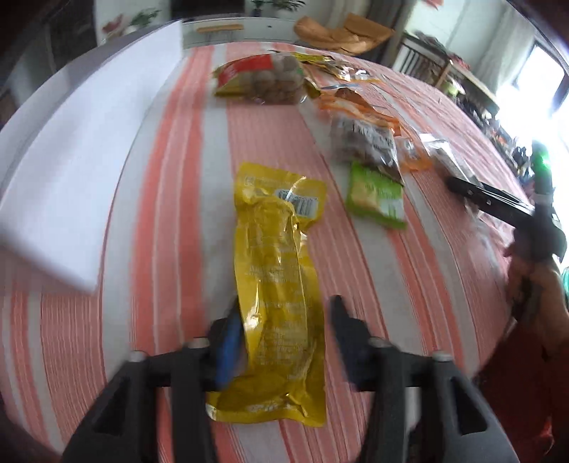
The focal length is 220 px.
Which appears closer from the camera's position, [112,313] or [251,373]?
[251,373]

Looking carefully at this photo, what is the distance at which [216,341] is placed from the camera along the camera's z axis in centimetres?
7.8

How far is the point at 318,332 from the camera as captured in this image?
0.102 meters

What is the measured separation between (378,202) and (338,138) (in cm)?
7.9

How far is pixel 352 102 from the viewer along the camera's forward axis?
0.787ft

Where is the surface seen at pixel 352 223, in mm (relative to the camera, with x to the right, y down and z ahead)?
(52, -19, 169)

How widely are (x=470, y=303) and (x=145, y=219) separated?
297 mm

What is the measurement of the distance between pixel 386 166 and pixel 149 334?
23.7 cm

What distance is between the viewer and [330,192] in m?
0.179

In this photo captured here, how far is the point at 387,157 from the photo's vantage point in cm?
18.9

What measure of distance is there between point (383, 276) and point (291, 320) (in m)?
0.090

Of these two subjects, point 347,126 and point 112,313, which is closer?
point 112,313

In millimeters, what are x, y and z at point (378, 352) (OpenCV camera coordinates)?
(35, 40, 72)

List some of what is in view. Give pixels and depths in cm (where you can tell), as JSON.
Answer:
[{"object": "small green sachet", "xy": [376, 194], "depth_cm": 17.1}, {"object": "white board", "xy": [82, 142]}]

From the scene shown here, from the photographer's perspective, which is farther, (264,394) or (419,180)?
(419,180)

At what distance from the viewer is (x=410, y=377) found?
0.063 metres

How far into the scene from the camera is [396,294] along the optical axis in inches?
5.86

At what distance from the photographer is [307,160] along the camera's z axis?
0.192m
